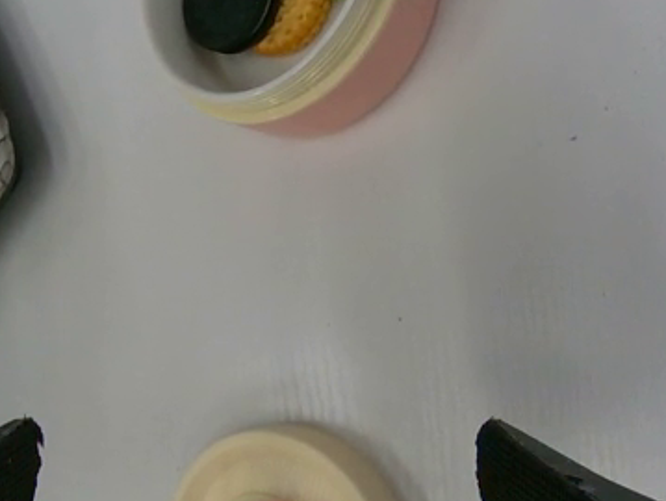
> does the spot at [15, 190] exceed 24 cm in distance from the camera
yes
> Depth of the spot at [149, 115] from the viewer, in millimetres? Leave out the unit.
368
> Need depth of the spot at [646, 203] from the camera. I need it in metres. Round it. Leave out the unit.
0.25
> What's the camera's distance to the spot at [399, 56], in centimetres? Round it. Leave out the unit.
28
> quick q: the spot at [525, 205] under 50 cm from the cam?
yes
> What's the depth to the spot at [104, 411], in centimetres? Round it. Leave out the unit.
37
